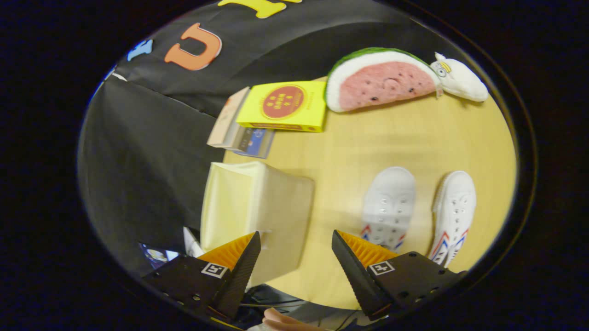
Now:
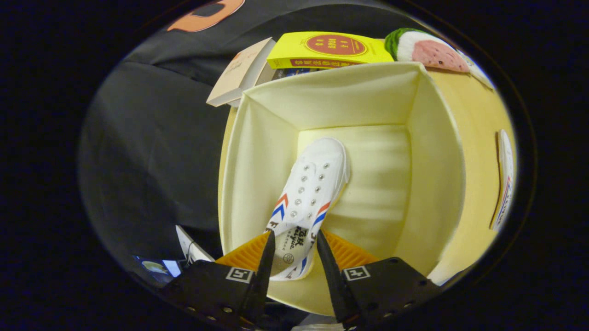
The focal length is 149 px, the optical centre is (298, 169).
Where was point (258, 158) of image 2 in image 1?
[222, 194]
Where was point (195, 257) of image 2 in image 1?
[194, 252]
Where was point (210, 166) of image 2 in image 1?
hidden
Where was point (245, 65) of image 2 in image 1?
[229, 119]
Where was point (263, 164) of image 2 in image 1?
[225, 197]
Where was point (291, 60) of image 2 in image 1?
[251, 123]
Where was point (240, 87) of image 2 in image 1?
[223, 143]
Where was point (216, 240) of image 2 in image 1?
hidden
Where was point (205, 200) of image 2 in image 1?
hidden
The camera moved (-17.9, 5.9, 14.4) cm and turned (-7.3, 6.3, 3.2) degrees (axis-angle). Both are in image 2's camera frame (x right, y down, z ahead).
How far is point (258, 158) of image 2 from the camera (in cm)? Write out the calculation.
Same point in image 1: (222, 194)
Lens distortion: too large to triangulate
Depth by eye ~ 18.2 cm
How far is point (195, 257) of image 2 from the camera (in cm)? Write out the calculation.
Same point in image 1: (194, 252)
Lens distortion: too large to triangulate
Depth by eye ~ 51.1 cm
